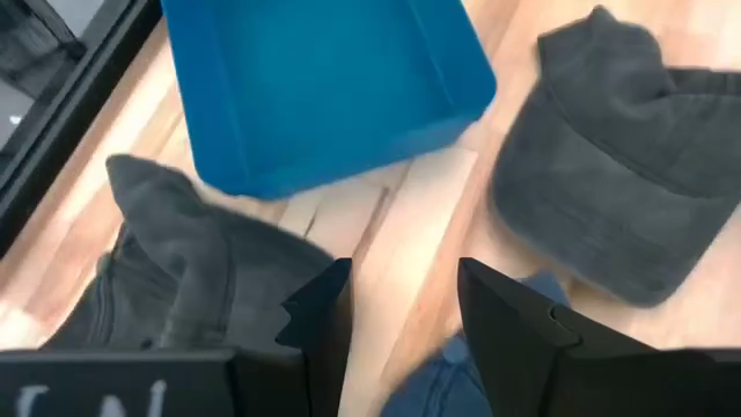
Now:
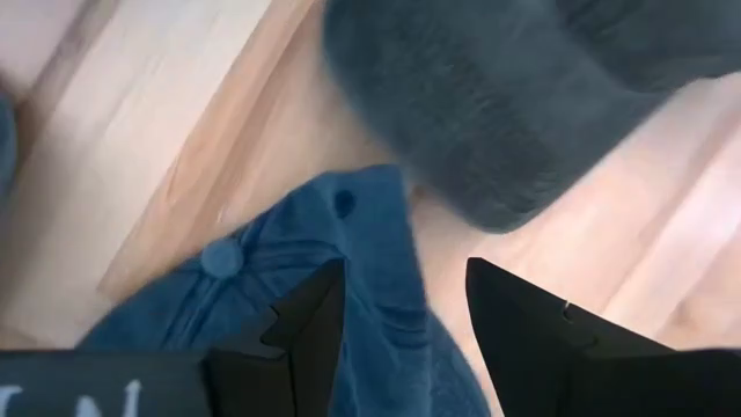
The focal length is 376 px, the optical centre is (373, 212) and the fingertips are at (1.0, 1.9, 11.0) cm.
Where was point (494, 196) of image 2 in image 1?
[631, 280]
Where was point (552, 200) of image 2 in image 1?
[681, 281]
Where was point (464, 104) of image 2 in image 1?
[592, 227]
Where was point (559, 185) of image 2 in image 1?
[679, 269]
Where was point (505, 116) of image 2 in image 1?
[619, 229]
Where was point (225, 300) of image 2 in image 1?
[458, 382]
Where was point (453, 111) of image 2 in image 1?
[586, 232]
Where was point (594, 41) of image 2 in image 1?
[662, 176]
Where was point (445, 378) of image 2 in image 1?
out of view
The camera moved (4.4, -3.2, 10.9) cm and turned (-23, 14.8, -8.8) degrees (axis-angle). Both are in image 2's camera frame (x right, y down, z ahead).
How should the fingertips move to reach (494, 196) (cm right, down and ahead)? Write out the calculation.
Match in image 1: (631, 280)
Lens distortion: small
Without the rotation = (631, 280) rotated by (23, -14.8, 8.8) degrees = (505, 155)
Shift in y = 155 - 196 = -41 px
Pixels from centre = 155 - 212 = -57 px
Depth = (focal length × move down - pixels from centre × move ahead) / shift = (376 × (-3.2) - (-57) × 10.9) / (-41) = (-1203.2 - (-621.3)) / (-41) = -581.9 / (-41) = 14.2 cm
Right of the camera = (x - centre x) × depth / focal length = (494 - 373) × 14.2 / 376 = 4.6 cm
Down from the camera = (y - centre y) × depth / focal length = (196 - 212) × 14.2 / 376 = -0.6 cm
From the fingertips = (right, down, depth) - fingertips = (4.6, -0.6, 14.2) - (1.0, 1.9, 11.0) = (3.6, -2.5, 3.2) cm
Between the fingers? no
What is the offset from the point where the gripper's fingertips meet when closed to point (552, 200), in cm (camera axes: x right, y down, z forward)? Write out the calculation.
Match in image 1: (681, 281)
Lens distortion: small
Without the rotation = (681, 281) rotated by (23, -14.8, 8.8) degrees = (541, 162)
Shift in y = 162 - 200 = -38 px
Pixels from centre = 162 - 212 = -50 px
Depth = (focal length × move down - pixels from centre × move ahead) / shift = (376 × (-3.2) - (-50) × 10.9) / (-38) = (-1203.2 - (-545)) / (-38) = -658.2 / (-38) = 17.3 cm
Right of the camera = (x - centre x) × depth / focal length = (552 - 373) × 17.3 / 376 = 8.2 cm
Down from the camera = (y - centre y) × depth / focal length = (200 - 212) × 17.3 / 376 = -0.6 cm
From the fingertips = (right, down, depth) - fingertips = (8.2, -0.6, 17.3) - (1.0, 1.9, 11.0) = (7.2, -2.5, 6.3) cm
Between the fingers? no
